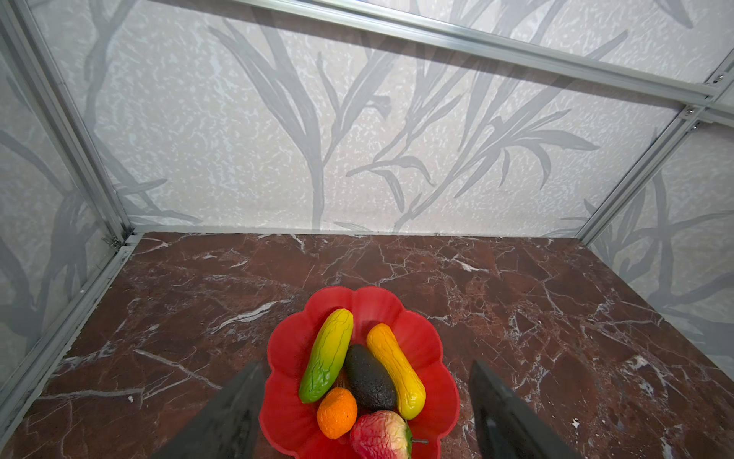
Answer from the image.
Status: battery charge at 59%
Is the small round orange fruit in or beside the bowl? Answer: In
Which one is deeper in the image, the point at 642,377 or the point at 328,354? Answer: the point at 642,377
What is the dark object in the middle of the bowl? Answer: A dark, avocado-like fruit
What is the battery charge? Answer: The battery charge is 59%.
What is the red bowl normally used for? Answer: It is normally used for holding food such as fruit.
